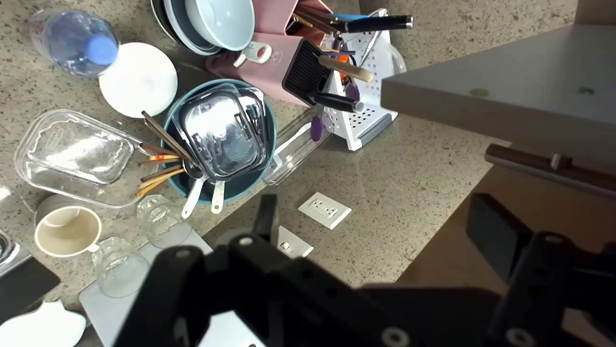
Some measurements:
The distance from the camera to the spot at (x=234, y=95) is 66.5 cm.
Seen from the camera, the spot at (x=272, y=50) lies further off than the spot at (x=168, y=260) by about 52.7 cm.
The camera sees the spot at (x=238, y=209) at a depth of 89.8 cm.
The spot at (x=6, y=154) lies at roughly 55.9 cm from the camera.
